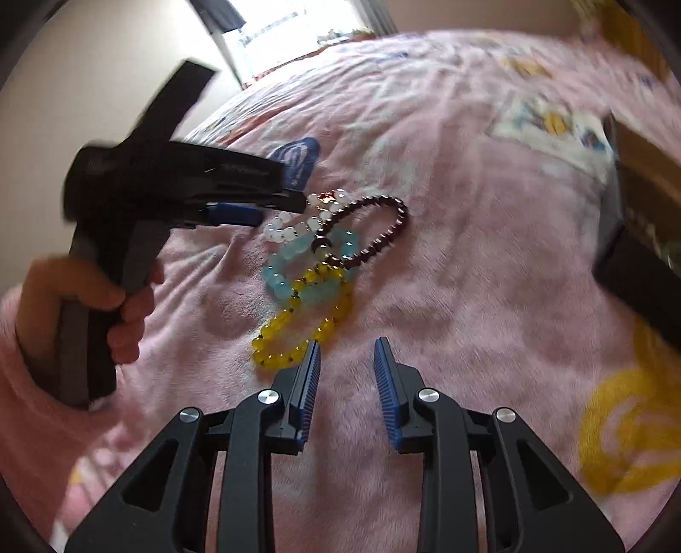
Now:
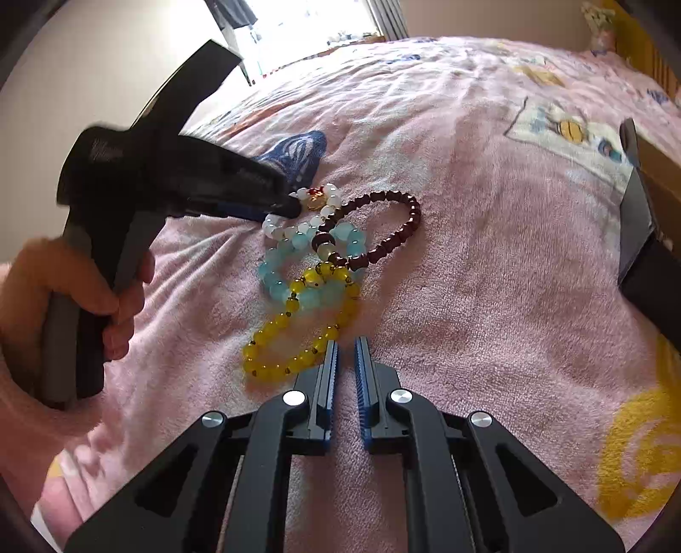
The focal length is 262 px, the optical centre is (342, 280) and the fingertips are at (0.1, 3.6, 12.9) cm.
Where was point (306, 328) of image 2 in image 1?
[307, 321]
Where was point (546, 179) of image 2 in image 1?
[525, 176]
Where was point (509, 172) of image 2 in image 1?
[490, 171]
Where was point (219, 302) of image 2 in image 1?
[229, 304]
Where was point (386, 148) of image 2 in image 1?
[375, 153]
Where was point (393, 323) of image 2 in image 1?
[383, 314]
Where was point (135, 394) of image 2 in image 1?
[154, 393]
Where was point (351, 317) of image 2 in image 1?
[347, 311]
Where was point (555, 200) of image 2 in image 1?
[533, 196]
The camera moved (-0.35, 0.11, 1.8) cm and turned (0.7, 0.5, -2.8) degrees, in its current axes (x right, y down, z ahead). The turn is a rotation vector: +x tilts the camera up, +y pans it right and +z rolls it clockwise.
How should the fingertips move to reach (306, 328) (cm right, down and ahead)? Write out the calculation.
Match in image 1: (307, 321)
Lens distortion: small
Without the rotation = (307, 321) rotated by (-0.7, -0.5, 2.8) degrees = (303, 323)
Shift in y = 323 − 328 = -5 px, too small to triangulate
Estimated depth ≈ 13.3 cm
Right of the camera = (x − centre x) × depth ÷ focal length = (306 − 342) × 13.3 ÷ 262 = -1.8 cm
Down from the camera = (y − centre y) × depth ÷ focal length = (328 − 280) × 13.3 ÷ 262 = 2.4 cm
Offset = (right, down, depth) − fingertips = (-1.8, 2.4, 13.3) − (0.1, 3.6, 12.9) = (-1.9, -1.2, 0.4) cm
Would the fingertips close on that exact spot? maybe
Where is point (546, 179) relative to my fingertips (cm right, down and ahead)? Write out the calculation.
Match in image 1: (525, 176)
Lens distortion: too large to triangulate
Estimated depth ≈ 12.6 cm
Right of the camera ≈ 13.6 cm
Down from the camera ≈ -6.8 cm
Offset = (right, down, depth) − fingertips = (13.6, -6.8, 12.6) − (0.1, 3.6, 12.9) = (13.5, -10.4, -0.3) cm
Would the fingertips close on that exact spot? no
